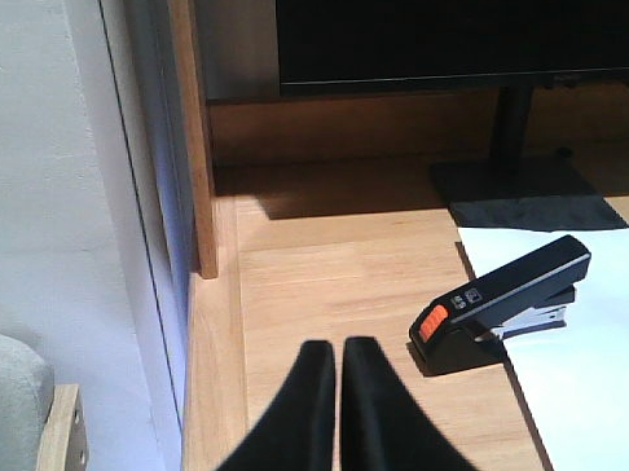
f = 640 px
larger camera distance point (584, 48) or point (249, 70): Point (249, 70).
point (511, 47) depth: 55.9 cm.
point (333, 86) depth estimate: 56.0 cm.
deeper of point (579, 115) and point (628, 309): Point (579, 115).
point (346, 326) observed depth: 54.3 cm.
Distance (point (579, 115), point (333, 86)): 41.0 cm.
